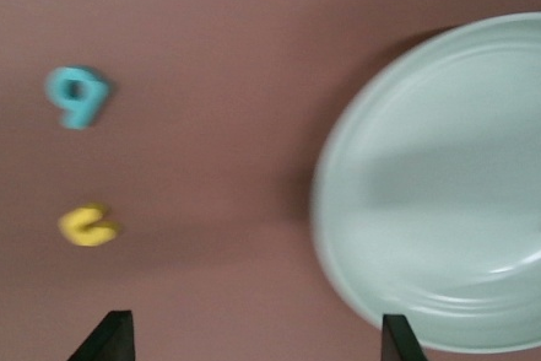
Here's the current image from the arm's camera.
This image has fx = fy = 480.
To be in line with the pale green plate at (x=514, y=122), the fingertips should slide five inches to the right.
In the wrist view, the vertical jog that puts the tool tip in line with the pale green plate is three inches up.
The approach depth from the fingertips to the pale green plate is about four inches.
